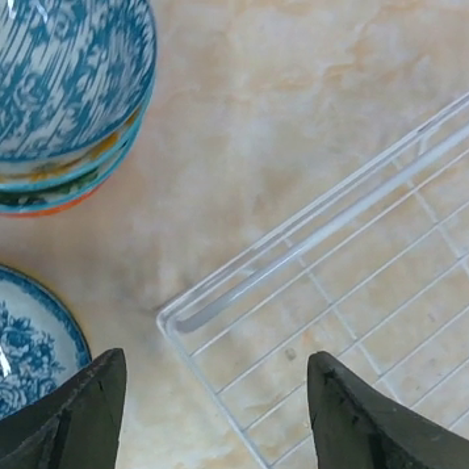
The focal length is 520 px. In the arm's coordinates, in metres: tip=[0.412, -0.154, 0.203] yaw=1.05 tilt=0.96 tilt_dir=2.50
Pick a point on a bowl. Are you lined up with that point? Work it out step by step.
Bowl: pixel (1, 79)
Spot straight below the gripper: (175, 353)
Offset right in the image ≈ -0.086 m
Offset up in the image ≈ 0.125 m
Image right, in the arm's axes = (cos(yaw), sin(yaw)) = (cos(1.05), sin(1.05)) = (0.498, 0.867)
Image up, in the arm's axes = (-sin(yaw), cos(yaw)) = (-0.867, 0.498)
Move = offset right × image right + offset up × image up = -0.086 × (0.498, 0.867) + 0.125 × (-0.867, 0.498) = (-0.151, -0.012) m
Target = tip + move = (0.412, -0.154) + (-0.151, -0.012) = (0.261, -0.166) m
Distance to move = √((-0.151)² + (-0.012)²) = 0.151 m
Lined up (within 0.02 m)? 0.151 ≥ 0.02, so no
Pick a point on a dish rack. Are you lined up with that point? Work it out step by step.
Dish rack: pixel (460, 269)
Spot straight below the gripper: (175, 353)
Offset right in the image ≈ 0.201 m
Offset up in the image ≈ 0.057 m
Image right, in the arm's axes = (cos(yaw), sin(yaw)) = (cos(1.05), sin(1.05)) = (0.498, 0.867)
Image up, in the arm's axes = (-sin(yaw), cos(yaw)) = (-0.867, 0.498)
Move = offset right × image right + offset up × image up = 0.201 × (0.498, 0.867) + 0.057 × (-0.867, 0.498) = (0.051, 0.203) m
Target = tip + move = (0.412, -0.154) + (0.051, 0.203) = (0.463, 0.049) m
Distance to move = √(0.051² + 0.203²) = 0.209 m
Lined up (within 0.02 m)? 0.209 ≥ 0.02, so no
